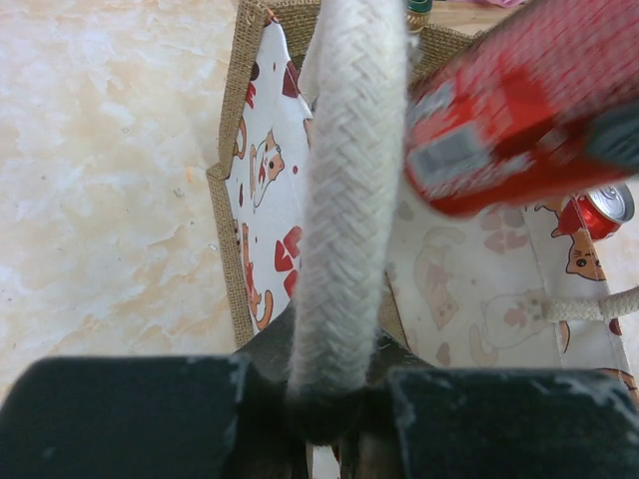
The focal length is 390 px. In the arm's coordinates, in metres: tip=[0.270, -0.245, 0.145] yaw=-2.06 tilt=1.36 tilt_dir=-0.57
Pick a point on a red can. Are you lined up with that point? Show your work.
Red can: pixel (526, 120)
Spot straight below the gripper: (257, 354)
Error right in the picture ≈ 0.029 m
Error up in the picture ≈ 0.027 m
Picture right, in the arm's axes = (cos(yaw), sin(yaw)) = (cos(-2.06), sin(-2.06)) = (-0.470, -0.883)
Picture up, in the arm's axes = (-sin(yaw), cos(yaw)) = (0.883, -0.470)
Move = error right × picture right + error up × picture up = 0.029 × (-0.470, -0.883) + 0.027 × (0.883, -0.470) = (0.010, -0.038) m
New position = tip + move = (0.270, -0.245) + (0.010, -0.038) = (0.280, -0.283) m
Distance to move = √(0.010² + (-0.038)²) = 0.039 m
Lined up (within 0.02 m)? 0.039 ≥ 0.02, so no
